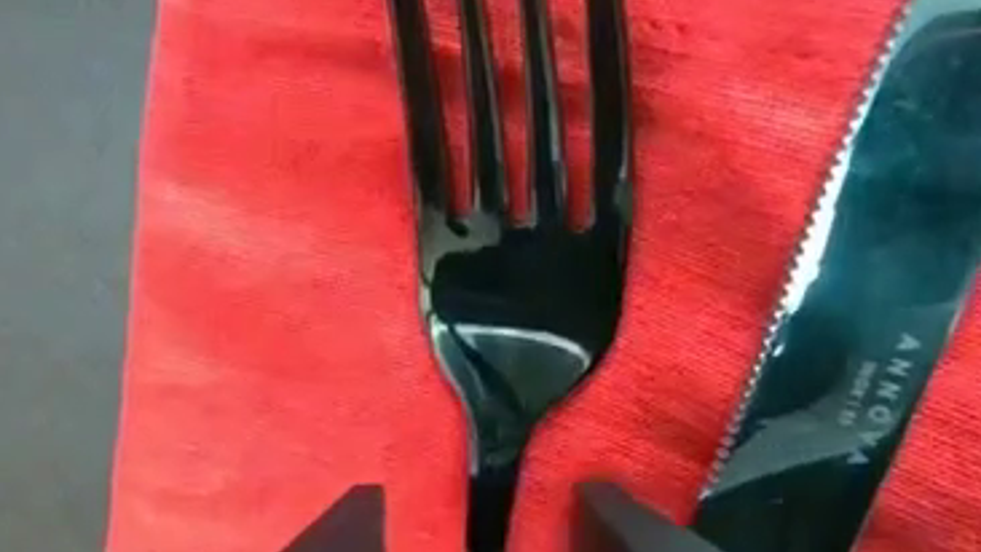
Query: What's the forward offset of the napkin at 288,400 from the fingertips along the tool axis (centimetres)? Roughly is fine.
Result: 1 centimetre ahead.
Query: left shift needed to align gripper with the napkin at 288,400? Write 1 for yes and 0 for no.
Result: 1
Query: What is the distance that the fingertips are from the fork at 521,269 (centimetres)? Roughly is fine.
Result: It measures 3 centimetres.
